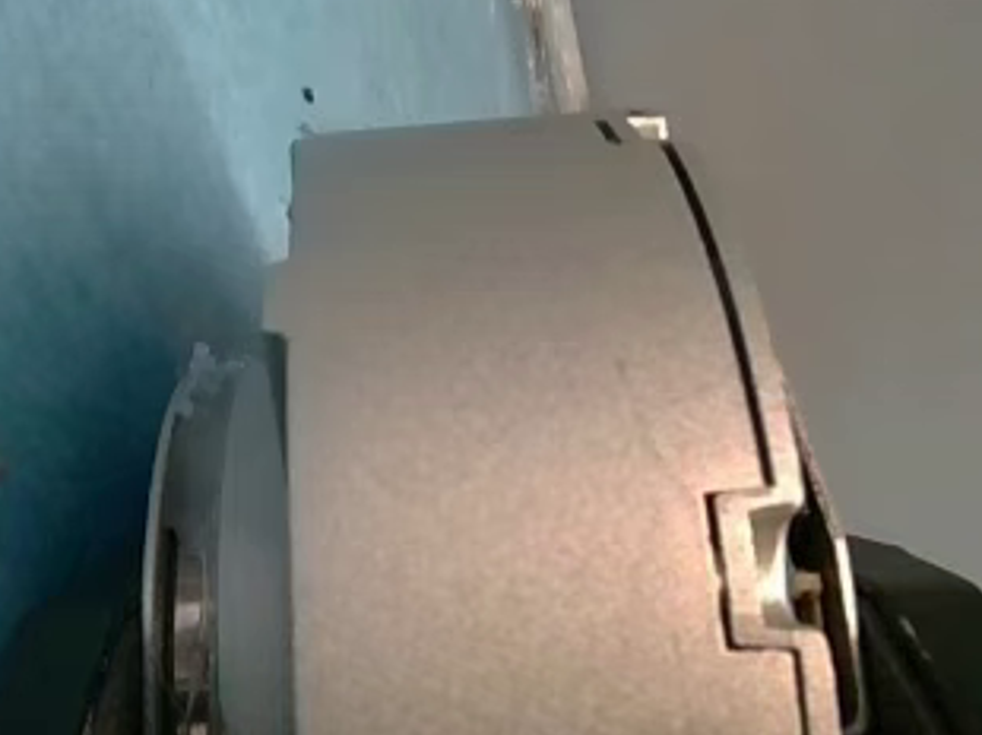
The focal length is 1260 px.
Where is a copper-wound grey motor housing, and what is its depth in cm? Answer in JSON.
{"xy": [495, 606], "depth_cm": 6.7}
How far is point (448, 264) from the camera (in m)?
0.08
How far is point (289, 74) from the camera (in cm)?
20.5
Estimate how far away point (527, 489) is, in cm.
7.0
